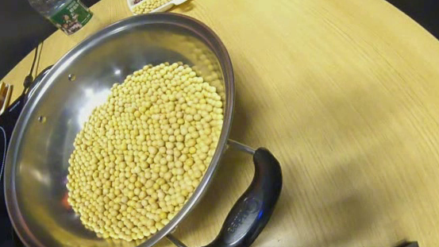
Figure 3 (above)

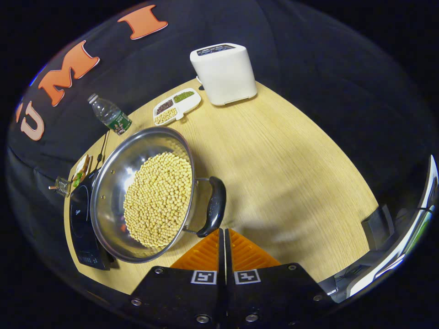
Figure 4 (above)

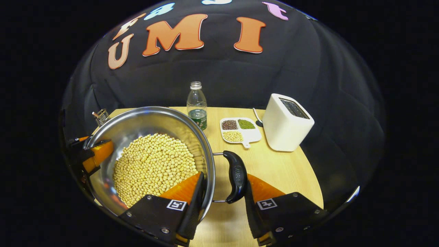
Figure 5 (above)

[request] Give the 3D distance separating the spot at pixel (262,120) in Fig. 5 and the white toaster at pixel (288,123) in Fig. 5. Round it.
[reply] 21 cm
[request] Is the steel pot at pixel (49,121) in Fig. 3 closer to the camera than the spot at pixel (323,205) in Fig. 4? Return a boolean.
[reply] False
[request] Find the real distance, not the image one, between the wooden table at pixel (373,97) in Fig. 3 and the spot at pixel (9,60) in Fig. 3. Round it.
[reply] 95 cm
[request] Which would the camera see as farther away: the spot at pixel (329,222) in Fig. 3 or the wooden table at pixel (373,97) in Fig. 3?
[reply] The wooden table at pixel (373,97) in Fig. 3
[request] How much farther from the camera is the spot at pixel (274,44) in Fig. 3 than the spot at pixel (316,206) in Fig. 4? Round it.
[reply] 10 cm
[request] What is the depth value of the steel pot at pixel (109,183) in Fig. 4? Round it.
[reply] 27 cm
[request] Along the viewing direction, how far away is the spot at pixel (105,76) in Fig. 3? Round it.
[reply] 28 cm
